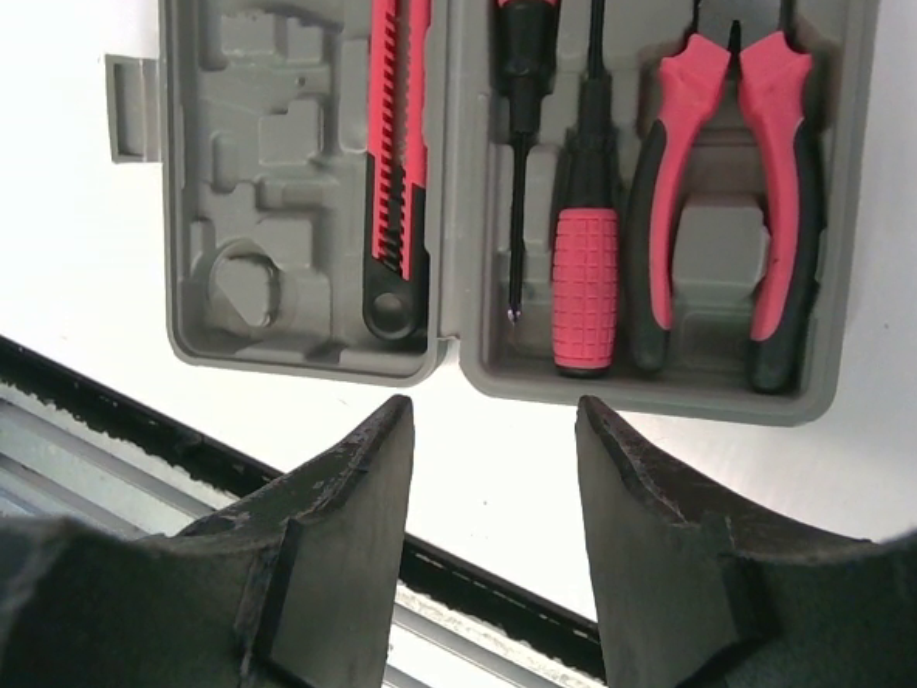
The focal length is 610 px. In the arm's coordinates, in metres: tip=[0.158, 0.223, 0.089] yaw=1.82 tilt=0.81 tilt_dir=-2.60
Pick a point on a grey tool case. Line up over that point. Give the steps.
Grey tool case: at (295, 346)
Where the gripper would land: (547, 363)
Offset right in the image ~ -0.106 m
Offset up in the image ~ 0.001 m
Image right, in the arm's axes = (cos(yaw), sin(yaw)) = (cos(1.82), sin(1.82)) = (-0.247, 0.969)
Image up, in the arm's axes = (-sin(yaw), cos(yaw)) = (-0.969, -0.247)
Move = offset right * image right + offset up * image up = -0.106 * (-0.247, 0.969) + 0.001 * (-0.969, -0.247) = (0.025, -0.103) m
Goal = tip + move = (0.158, 0.223) + (0.025, -0.103) = (0.183, 0.120) m
Length of the move = sqrt(0.025**2 + (-0.103)**2) = 0.106 m
Already lined up (within 0.02 m)? 0.106 >= 0.02, so no
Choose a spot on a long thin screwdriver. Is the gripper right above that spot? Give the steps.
Long thin screwdriver: at (524, 75)
Where the gripper would land: (547, 363)
Offset right in the image ~ -0.009 m
Offset up in the image ~ 0.097 m
Image right, in the arm's axes = (cos(yaw), sin(yaw)) = (cos(1.82), sin(1.82)) = (-0.247, 0.969)
Image up, in the arm's axes = (-sin(yaw), cos(yaw)) = (-0.969, -0.247)
Move = offset right * image right + offset up * image up = -0.009 * (-0.247, 0.969) + 0.097 * (-0.969, -0.247) = (-0.092, -0.033) m
Goal = tip + move = (0.158, 0.223) + (-0.092, -0.033) = (0.066, 0.190) m
Length of the move = sqrt((-0.092)**2 + (-0.033)**2) = 0.098 m
Lined up (within 0.02 m)? 0.098 >= 0.02, so no
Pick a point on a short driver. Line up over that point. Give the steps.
Short driver: at (586, 261)
Where the gripper would land: (547, 363)
Offset right in the image ~ 0.013 m
Offset up in the image ~ 0.036 m
Image right, in the arm's axes = (cos(yaw), sin(yaw)) = (cos(1.82), sin(1.82)) = (-0.247, 0.969)
Image up, in the arm's axes = (-sin(yaw), cos(yaw)) = (-0.969, -0.247)
Move = offset right * image right + offset up * image up = 0.013 * (-0.247, 0.969) + 0.036 * (-0.969, -0.247) = (-0.038, 0.004) m
Goal = tip + move = (0.158, 0.223) + (-0.038, 0.004) = (0.120, 0.227) m
Length of the move = sqrt((-0.038)**2 + 0.004**2) = 0.038 m
Already lined up (within 0.02 m)? 0.038 >= 0.02, so no
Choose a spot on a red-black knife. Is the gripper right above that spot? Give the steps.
Red-black knife: at (400, 137)
Where the gripper would land: (547, 363)
Offset right in the image ~ -0.058 m
Offset up in the image ~ 0.081 m
Image right, in the arm's axes = (cos(yaw), sin(yaw)) = (cos(1.82), sin(1.82)) = (-0.247, 0.969)
Image up, in the arm's axes = (-sin(yaw), cos(yaw)) = (-0.969, -0.247)
Move = offset right * image right + offset up * image up = -0.058 * (-0.247, 0.969) + 0.081 * (-0.969, -0.247) = (-0.064, -0.076) m
Goal = tip + move = (0.158, 0.223) + (-0.064, -0.076) = (0.094, 0.147) m
Length of the move = sqrt((-0.064)**2 + (-0.076)**2) = 0.099 m
Lined up (within 0.02 m)? 0.099 >= 0.02, so no
